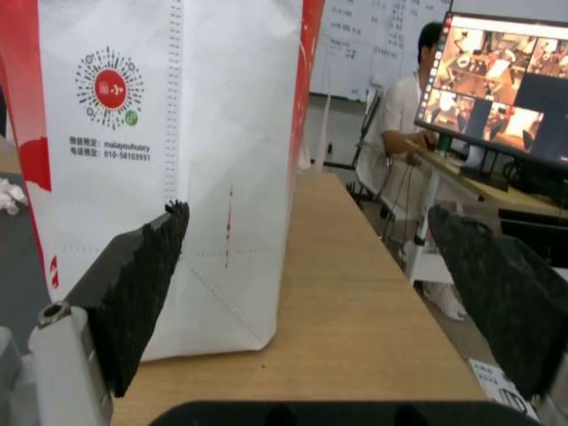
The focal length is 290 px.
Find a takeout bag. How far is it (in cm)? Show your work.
Pixel: (148, 102)
Edges: (25, 179), (293, 179)
Size in pixels = 293 - 25 = 268 px
Actual size ≈ 22.9 cm
Distance = focal length × actual size / size in pixels = 290 × 22.9 / 268 = 24.8 cm
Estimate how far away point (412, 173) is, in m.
1.879
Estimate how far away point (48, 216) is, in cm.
23.6
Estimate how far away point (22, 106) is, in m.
0.225
